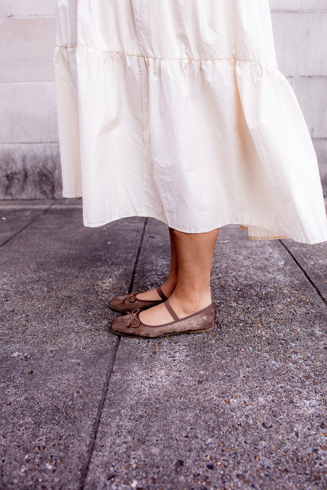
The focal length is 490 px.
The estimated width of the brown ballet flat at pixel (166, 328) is 3.0 inches.
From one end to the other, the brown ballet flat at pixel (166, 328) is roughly 9.6 inches.
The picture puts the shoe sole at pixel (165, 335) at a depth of 46.1 inches.
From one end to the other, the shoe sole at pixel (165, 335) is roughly 9.6 inches.
